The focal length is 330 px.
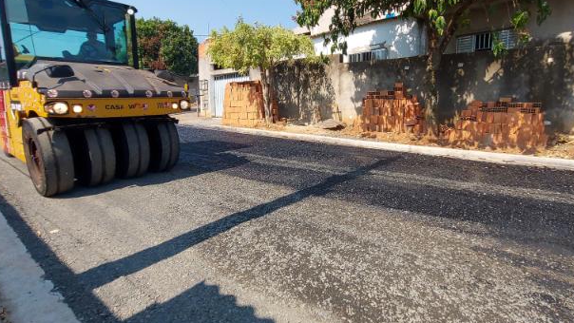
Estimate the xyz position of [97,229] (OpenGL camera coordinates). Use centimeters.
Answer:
(-210, -75, -373)

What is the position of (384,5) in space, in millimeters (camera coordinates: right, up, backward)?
(2490, 3997, -8130)

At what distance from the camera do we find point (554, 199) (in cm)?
437

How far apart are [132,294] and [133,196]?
8.39 ft

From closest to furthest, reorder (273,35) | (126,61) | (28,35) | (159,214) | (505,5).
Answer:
(159,214), (28,35), (126,61), (505,5), (273,35)

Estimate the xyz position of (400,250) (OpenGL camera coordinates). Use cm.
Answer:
(106, -82, -307)

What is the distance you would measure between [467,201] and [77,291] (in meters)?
4.36

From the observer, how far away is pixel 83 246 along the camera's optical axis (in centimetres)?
334

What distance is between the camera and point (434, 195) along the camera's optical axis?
461cm

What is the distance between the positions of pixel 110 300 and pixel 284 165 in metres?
4.38

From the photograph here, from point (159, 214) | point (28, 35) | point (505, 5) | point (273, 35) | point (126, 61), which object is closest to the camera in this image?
point (159, 214)

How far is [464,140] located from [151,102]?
7.49 metres

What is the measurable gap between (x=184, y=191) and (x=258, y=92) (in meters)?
9.91

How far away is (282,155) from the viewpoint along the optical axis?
7.66 m

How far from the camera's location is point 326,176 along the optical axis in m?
5.71

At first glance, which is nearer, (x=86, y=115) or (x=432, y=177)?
(x=86, y=115)

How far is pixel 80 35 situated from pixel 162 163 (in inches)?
103

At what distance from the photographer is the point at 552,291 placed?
243 centimetres

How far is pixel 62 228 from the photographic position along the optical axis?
379 cm

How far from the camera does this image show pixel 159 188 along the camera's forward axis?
517 cm

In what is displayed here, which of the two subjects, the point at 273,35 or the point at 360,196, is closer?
the point at 360,196

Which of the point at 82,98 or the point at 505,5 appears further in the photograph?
the point at 505,5

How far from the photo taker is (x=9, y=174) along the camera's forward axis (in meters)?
6.22
